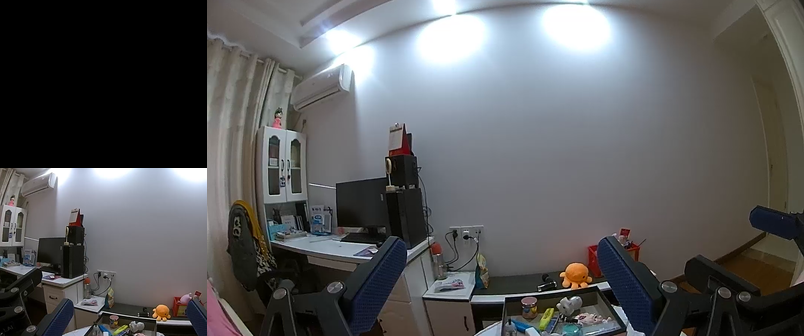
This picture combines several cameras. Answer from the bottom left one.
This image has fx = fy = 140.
Prompt: Estimate the distance between the camera and the spot at <189, 241>.
Options: 0.65 m | 1.29 m
Response: 1.29 m

Prompt: Depth reading at the spot at <162, 292>?
Options: 0.79 m | 1.40 m | 0.45 m
Response: 1.40 m

Prompt: Work out how far the spot at <164, 318> is from the camera's viewpoint.
Options: 0.53 m | 1.11 m
Response: 1.11 m

Prompt: What distance separates the spot at <33, 326> from the camera?
Options: 0.08 m | 0.14 m | 0.04 m | 0.27 m
Response: 0.08 m

Prompt: Depth reading at the spot at <190, 235>?
Options: 0.65 m | 1.28 m
Response: 1.28 m

Prompt: Find the depth of the spot at <187, 299>.
Options: 1.15 m | 0.63 m
Response: 1.15 m

Prompt: what depth is the spot at <112, 249> at
Options: 0.76 m | 1.61 m
Response: 1.61 m

